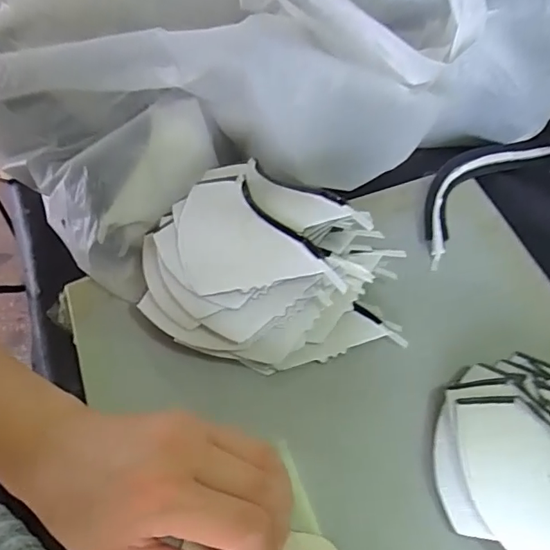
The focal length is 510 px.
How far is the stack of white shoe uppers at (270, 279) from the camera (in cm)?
28.9
